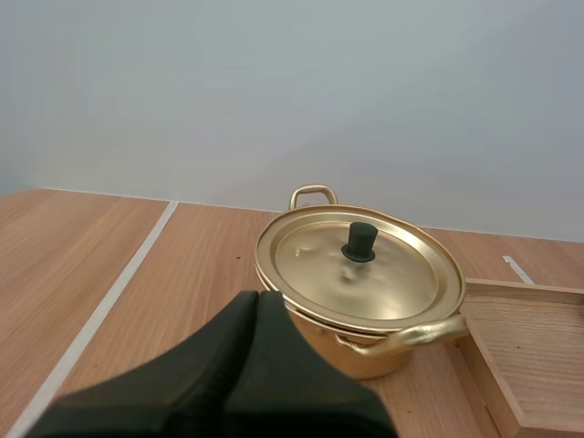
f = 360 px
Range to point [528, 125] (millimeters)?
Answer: 436 mm.
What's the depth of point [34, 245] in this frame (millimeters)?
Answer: 376 mm.
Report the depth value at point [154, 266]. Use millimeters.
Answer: 369 mm.
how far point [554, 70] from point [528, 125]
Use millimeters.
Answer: 64 mm.
